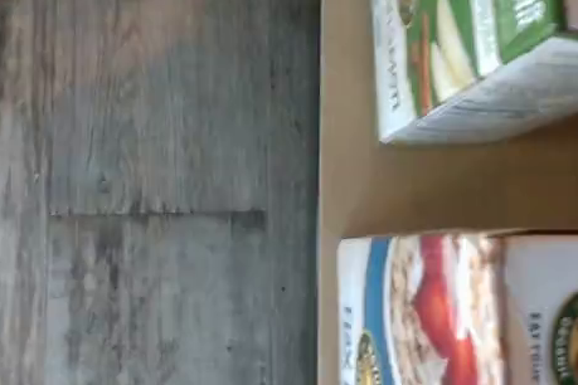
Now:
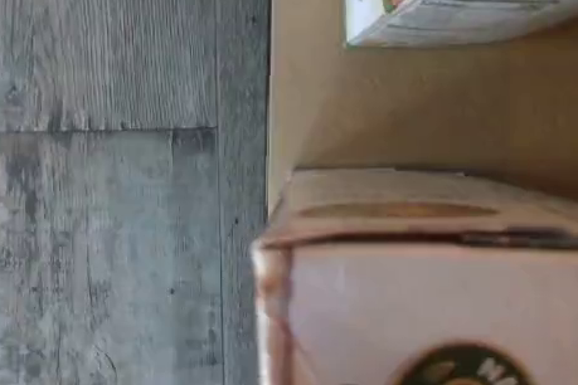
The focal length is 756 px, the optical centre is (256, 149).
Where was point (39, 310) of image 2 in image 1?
[118, 365]
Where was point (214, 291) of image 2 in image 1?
[264, 348]
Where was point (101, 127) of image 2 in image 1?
[173, 210]
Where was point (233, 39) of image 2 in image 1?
[280, 141]
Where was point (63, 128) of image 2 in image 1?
[142, 211]
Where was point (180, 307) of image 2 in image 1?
[236, 362]
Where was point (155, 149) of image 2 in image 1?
[217, 228]
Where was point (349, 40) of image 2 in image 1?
[381, 139]
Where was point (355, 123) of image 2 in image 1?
[387, 204]
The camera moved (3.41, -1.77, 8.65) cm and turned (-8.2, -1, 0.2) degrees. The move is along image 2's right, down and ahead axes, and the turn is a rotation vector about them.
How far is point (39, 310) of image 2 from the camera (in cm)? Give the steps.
Same point in image 1: (118, 365)
Lens distortion: small
Corrected for the turn = (118, 365) rotated by (8.2, 1, -0.2) degrees = (136, 252)
Disparity in x = 136 - 39 = 97 px
Pixels from centre = 136 - 256 = -120 px
Depth = (focal length * move right - pixels from centre * move ahead) / disparity = (756 * 3.41 - (-120) * 8.65) / 97 = (2577.96 - (-1038)) / 97 = 3615.96 / 97 = 37.3 cm
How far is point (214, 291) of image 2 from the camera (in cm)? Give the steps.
Same point in image 1: (264, 348)
Lens distortion: small
Corrected for the turn = (264, 348) rotated by (8.2, 1, -0.2) degrees = (277, 236)
Disparity in x = 277 - 214 = 63 px
Pixels from centre = 277 - 256 = 21 px
Depth = (focal length * move right - pixels from centre * move ahead) / disparity = (756 * 3.41 - 21 * 8.65) / 63 = (2577.96 - 181.65) / 63 = 2396.31 / 63 = 38.0 cm
